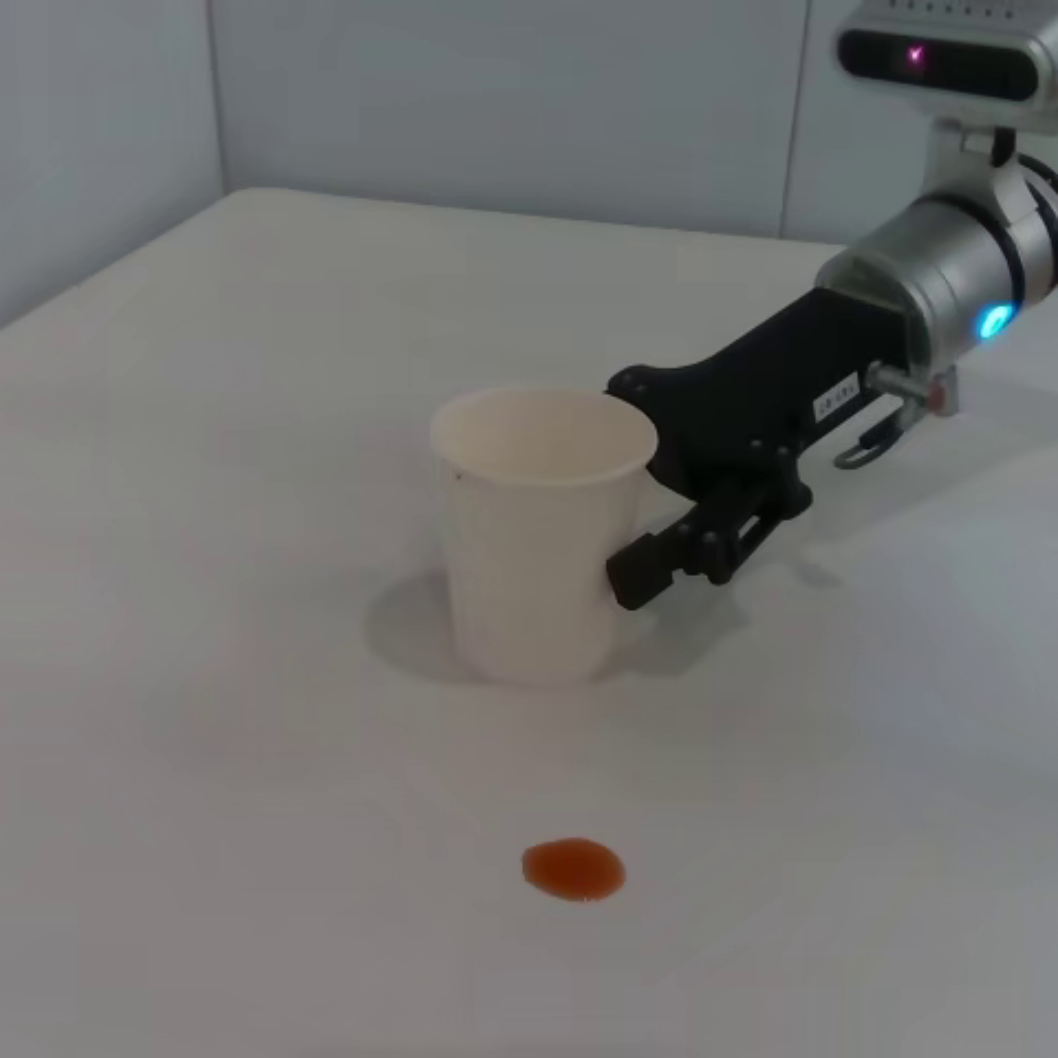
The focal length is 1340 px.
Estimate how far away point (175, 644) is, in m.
0.452
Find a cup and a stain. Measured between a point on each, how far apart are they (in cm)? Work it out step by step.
Cup: at (543, 541), depth ≈ 40.9 cm
Stain: at (571, 871), depth ≈ 36.5 cm
Gap across the image ≈ 9.0 cm
Depth gap = 40.9 - 36.5 = 4.4 cm
Distance = √(gap across the image² + depth gap²) = √(9.0² + 4.4²) = 10.0 cm
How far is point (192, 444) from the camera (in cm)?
58.7
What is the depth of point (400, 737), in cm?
41.3
